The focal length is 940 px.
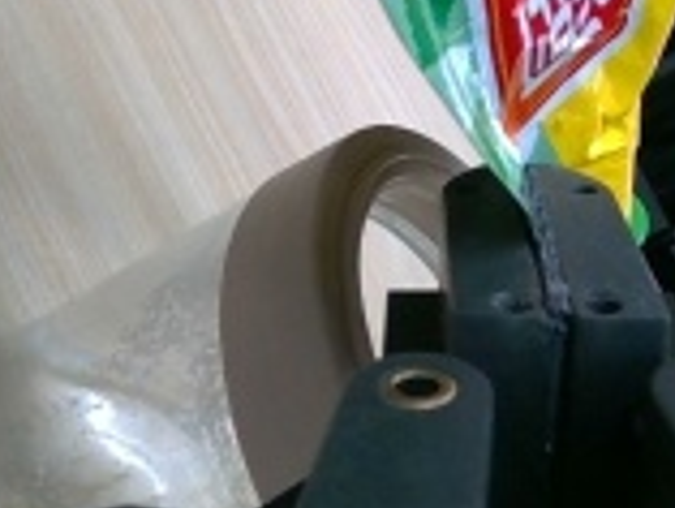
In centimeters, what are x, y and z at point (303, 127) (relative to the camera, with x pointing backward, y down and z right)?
(-31.5, -4.3, -1.1)

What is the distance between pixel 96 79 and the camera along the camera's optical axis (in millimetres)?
242

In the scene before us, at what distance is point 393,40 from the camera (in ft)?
1.334

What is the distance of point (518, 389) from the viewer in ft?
0.268

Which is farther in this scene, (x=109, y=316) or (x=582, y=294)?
(x=109, y=316)

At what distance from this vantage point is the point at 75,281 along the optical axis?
0.690 feet

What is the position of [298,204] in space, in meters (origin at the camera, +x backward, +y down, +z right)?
(-0.124, -0.007, -0.005)

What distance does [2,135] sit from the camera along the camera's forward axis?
0.690ft

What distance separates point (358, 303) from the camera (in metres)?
0.117

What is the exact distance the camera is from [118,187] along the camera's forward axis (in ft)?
0.762

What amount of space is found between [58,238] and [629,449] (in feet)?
0.514

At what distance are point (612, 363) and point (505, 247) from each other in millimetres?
17

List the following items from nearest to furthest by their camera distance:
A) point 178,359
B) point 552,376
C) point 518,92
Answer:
point 552,376
point 518,92
point 178,359

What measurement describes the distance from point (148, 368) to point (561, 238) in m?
0.061

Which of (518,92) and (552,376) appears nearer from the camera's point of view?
(552,376)

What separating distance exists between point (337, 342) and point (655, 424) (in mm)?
48

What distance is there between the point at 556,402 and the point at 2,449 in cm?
9.5

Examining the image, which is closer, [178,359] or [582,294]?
[582,294]

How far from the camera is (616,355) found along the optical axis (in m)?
0.080

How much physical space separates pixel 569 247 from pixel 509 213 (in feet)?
0.042

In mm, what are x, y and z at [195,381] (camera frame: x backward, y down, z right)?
(-120, 16, -17)

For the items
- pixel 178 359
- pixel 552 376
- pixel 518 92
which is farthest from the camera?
pixel 178 359

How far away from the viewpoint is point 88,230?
21.9cm
